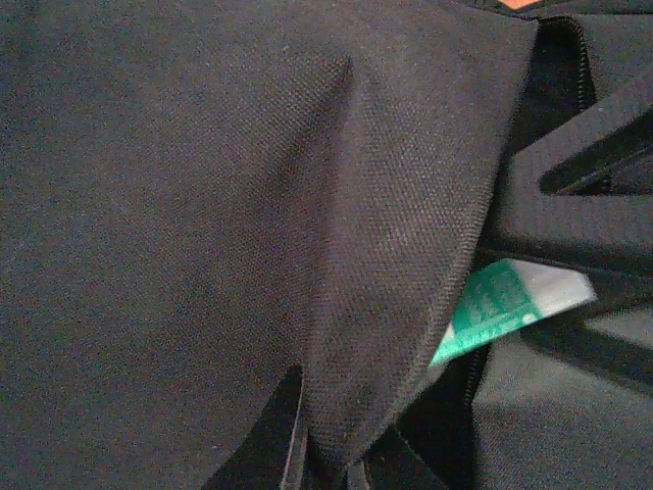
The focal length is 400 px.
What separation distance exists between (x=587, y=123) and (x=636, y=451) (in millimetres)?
117

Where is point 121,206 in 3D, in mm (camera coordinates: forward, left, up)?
(158, 80, 16)

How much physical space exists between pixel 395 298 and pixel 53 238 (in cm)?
14.7

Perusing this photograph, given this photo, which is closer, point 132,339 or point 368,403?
point 368,403

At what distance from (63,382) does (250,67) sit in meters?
0.136

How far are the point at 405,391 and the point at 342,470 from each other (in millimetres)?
17

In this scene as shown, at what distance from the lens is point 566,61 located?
15.1 cm

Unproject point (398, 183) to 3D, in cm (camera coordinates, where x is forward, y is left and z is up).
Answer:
(9.1, -1.7, 1.5)

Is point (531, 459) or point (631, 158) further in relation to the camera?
point (531, 459)

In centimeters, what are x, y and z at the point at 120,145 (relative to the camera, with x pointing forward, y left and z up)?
(16.3, 8.3, 4.2)

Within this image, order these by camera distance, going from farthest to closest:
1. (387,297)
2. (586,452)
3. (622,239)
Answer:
(586,452) → (387,297) → (622,239)

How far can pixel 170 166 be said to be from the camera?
0.508 feet

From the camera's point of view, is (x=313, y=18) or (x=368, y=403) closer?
(x=368, y=403)

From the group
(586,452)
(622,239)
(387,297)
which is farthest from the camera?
(586,452)

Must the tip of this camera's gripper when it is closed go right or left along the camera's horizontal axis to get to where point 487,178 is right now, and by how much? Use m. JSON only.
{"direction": "right", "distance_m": 0.034}

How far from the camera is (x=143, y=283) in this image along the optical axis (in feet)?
0.489

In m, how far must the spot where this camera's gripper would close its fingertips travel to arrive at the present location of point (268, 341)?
0.044

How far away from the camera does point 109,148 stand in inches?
6.44

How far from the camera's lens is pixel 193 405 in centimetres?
13.8

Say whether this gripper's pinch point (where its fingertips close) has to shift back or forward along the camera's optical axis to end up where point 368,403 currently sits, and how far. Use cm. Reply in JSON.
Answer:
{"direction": "back", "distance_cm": 2.2}

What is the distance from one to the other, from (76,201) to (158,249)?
0.146 ft

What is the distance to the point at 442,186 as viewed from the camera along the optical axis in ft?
0.283

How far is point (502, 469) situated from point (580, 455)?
2.5 centimetres

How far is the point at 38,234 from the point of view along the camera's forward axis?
16.1 centimetres

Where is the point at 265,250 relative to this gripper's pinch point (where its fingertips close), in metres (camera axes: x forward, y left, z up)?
(0.044, 0.020, 0.033)

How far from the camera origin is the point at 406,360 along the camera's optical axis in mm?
73

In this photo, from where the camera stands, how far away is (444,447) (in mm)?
134
